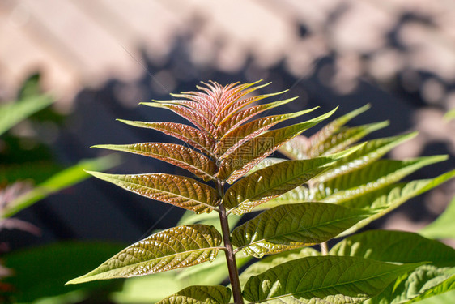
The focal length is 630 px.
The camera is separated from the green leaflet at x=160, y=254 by 27.4 cm.
